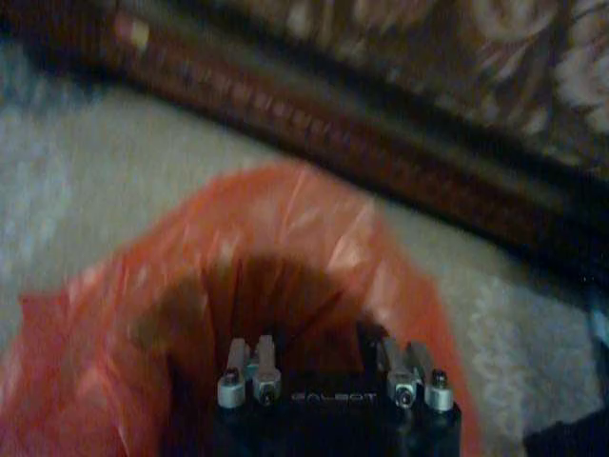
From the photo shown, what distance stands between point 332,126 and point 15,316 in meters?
0.539

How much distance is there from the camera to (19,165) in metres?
0.505

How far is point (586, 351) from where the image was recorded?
74.4 centimetres

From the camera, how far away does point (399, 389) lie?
0.128m

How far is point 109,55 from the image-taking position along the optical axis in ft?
1.868

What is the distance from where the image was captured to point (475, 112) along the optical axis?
494 millimetres

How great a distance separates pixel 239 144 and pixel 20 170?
1.266 ft

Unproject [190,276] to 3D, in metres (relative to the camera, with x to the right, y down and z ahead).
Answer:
(-0.080, 0.023, 0.209)

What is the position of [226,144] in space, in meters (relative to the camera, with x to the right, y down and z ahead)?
(-0.187, -0.150, 0.705)

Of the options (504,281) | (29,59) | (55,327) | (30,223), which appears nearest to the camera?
(55,327)

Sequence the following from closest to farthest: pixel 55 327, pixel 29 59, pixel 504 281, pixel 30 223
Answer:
pixel 55 327
pixel 30 223
pixel 29 59
pixel 504 281

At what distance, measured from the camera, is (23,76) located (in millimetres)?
607

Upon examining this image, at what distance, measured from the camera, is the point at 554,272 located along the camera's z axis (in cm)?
87.2

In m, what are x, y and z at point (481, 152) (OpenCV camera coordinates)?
(0.356, -0.122, 0.635)

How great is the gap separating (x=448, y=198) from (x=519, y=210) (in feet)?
0.552

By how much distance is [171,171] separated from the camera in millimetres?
607

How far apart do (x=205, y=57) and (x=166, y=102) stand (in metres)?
0.198

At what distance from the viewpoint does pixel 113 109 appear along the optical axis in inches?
25.26

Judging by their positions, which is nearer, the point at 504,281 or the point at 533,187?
the point at 533,187

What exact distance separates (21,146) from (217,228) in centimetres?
53.1

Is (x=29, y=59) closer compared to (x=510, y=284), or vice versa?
(x=29, y=59)

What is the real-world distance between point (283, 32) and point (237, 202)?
0.314m

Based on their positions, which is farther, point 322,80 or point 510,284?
point 510,284
